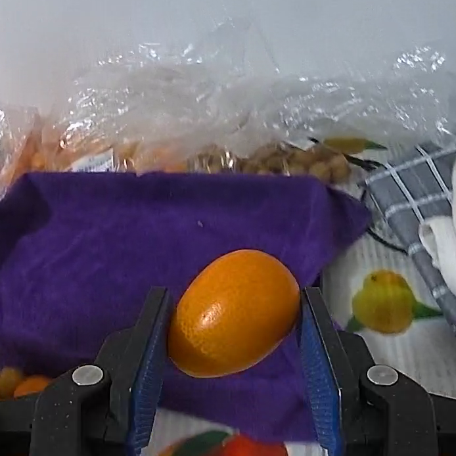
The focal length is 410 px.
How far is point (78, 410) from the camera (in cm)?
6.3
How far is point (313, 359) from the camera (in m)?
0.09
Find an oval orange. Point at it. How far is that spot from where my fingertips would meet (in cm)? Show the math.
Where the fingertips would meet: pixel (237, 307), depth ≈ 12.9 cm
Oval orange: pixel (235, 322), depth ≈ 10.0 cm
Forward = object depth - fingertip depth = 10.0 - 12.9 = -2.9 cm
Right of the fingertips ≈ -0.1 cm
Down from the fingertips ≈ -0.4 cm
Total distance = √(forward² + right² + down²) = √((-2.9)² + (-0.1)² + (-0.4)²) = 2.9 cm
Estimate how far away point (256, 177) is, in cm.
37.8
